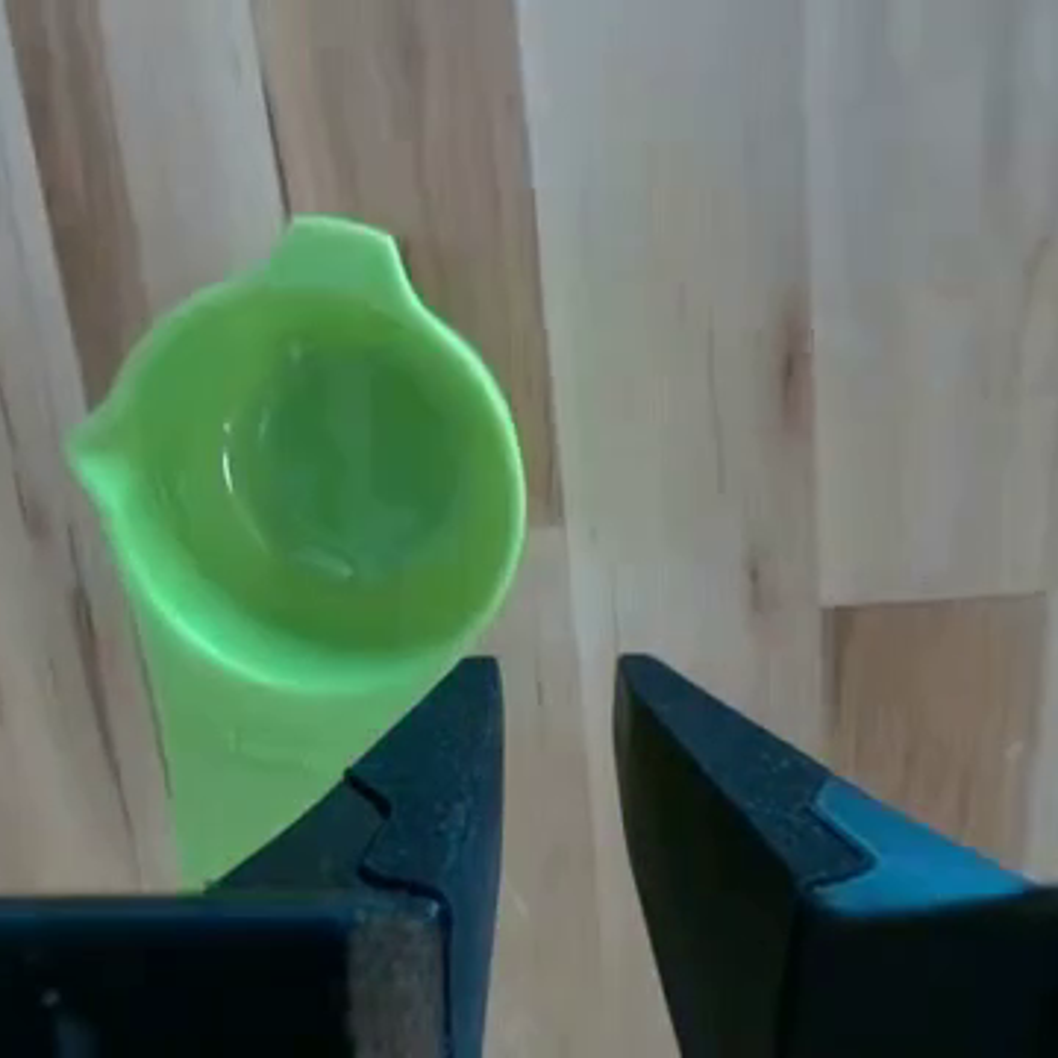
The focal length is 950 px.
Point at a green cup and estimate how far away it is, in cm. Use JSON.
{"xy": [304, 527], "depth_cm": 17.6}
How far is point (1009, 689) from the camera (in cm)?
17.0
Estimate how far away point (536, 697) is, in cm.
18.3
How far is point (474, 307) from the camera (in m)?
0.166
